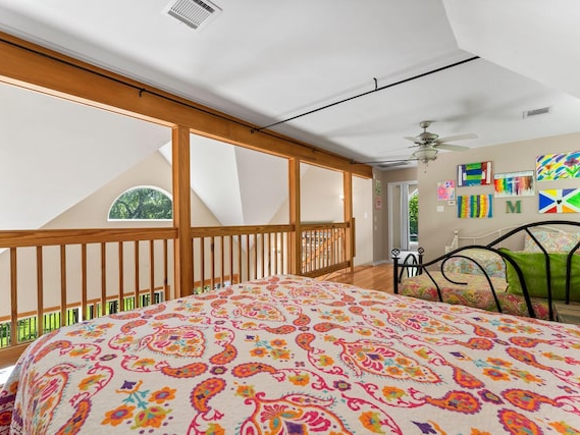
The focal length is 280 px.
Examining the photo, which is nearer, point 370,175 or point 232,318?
point 232,318

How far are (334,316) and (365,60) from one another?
2082mm

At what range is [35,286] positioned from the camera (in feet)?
14.8

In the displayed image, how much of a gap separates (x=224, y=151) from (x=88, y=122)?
175 centimetres

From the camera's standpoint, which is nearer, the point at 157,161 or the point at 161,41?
the point at 161,41

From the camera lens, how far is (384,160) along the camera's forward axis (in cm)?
591

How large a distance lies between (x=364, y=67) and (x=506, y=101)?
6.22 feet

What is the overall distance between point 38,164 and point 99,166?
2.03ft

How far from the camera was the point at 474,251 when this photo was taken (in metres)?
4.41

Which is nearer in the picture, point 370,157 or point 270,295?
point 270,295

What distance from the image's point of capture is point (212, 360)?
34.0 inches

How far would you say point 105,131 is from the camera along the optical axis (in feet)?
11.2

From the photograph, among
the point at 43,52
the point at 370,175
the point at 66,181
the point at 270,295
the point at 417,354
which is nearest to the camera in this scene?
the point at 417,354

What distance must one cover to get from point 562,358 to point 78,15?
9.68 ft

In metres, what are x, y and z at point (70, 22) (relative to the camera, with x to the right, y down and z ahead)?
(-1.47, -1.30, 1.86)

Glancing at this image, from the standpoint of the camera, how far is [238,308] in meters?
1.38

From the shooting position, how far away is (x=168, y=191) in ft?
19.5

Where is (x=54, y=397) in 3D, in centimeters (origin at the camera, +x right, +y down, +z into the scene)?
(-60, 46, 71)

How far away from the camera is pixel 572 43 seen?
1482 millimetres

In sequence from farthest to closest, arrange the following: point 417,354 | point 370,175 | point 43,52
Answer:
point 370,175
point 43,52
point 417,354

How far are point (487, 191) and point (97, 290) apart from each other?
281 inches

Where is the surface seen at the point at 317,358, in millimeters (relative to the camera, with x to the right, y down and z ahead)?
(86, 438, 865)

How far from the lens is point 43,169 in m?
3.45
